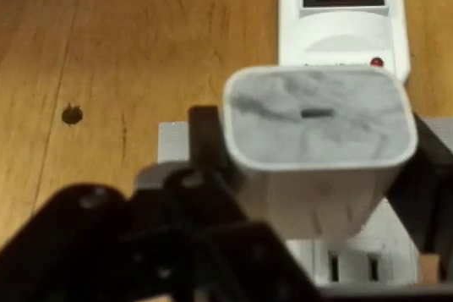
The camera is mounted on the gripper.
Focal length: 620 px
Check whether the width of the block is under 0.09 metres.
yes
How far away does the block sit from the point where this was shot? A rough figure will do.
About 0.14 metres.
